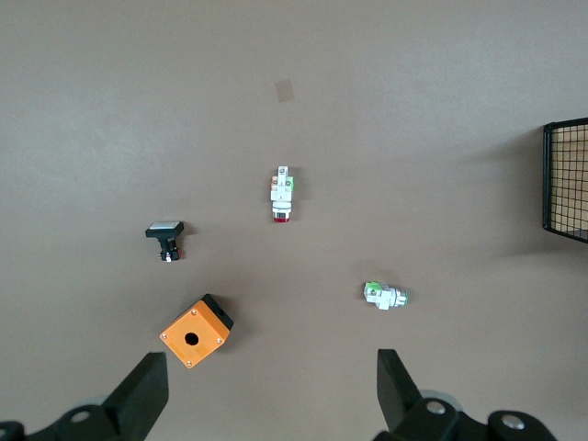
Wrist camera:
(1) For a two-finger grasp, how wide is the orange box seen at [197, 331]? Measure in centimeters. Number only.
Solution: 9.7
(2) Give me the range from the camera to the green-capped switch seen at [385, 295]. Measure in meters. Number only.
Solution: 0.538
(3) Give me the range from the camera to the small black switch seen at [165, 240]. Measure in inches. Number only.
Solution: 21.9
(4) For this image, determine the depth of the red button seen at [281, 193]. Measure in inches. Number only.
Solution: 20.5
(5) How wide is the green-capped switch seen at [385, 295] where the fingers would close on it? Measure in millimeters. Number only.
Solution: 38
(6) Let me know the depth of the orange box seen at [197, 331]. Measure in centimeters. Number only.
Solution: 54.1
